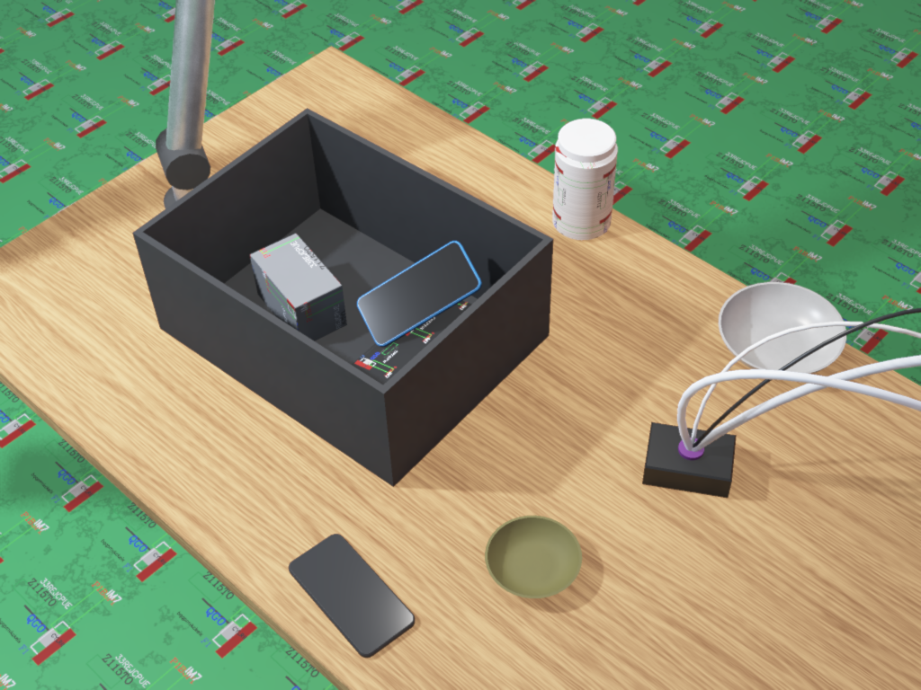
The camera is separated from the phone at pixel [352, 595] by 1.39 m.
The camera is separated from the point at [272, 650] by 2.14 m.
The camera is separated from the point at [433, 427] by 1.50 m.
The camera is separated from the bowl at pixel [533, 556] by 1.43 m.
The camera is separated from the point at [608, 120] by 3.04 m.
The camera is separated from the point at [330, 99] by 1.98 m.
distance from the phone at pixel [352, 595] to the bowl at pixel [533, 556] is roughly 0.20 m
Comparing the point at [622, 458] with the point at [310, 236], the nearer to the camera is the point at [622, 458].
